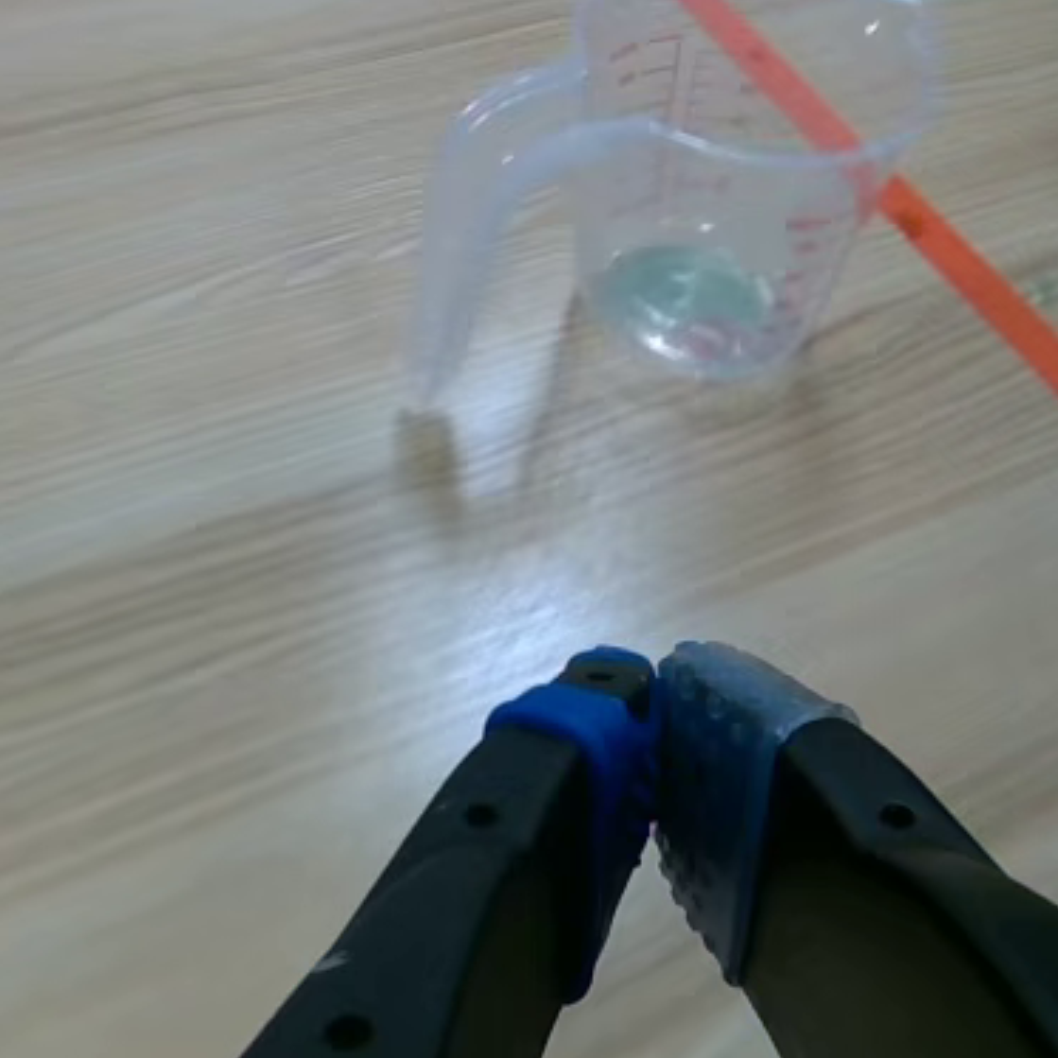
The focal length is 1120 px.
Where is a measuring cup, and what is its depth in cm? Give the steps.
Position in the image: (713, 219)
Opposite edges: (435, 173), (886, 173)
Span in pixels = 886 - 435 = 451 px
Real span ≈ 11.0 cm
Distance from the camera = focal length × real span / span in pixels = 1120 × 11.0 / 451 = 27.3 cm
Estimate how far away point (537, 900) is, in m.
0.09
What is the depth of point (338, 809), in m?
0.26
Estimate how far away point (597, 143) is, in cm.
26.7
